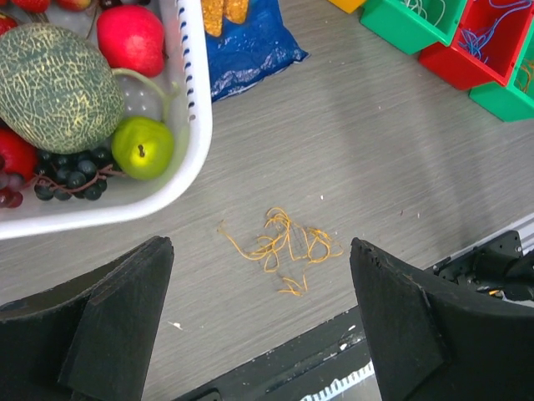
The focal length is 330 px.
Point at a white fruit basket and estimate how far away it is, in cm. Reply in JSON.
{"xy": [180, 18], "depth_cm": 29.1}
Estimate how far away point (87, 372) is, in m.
0.077
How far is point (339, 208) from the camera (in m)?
0.512
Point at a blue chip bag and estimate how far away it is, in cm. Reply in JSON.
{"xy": [253, 50], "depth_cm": 42.3}
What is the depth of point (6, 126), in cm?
32.9
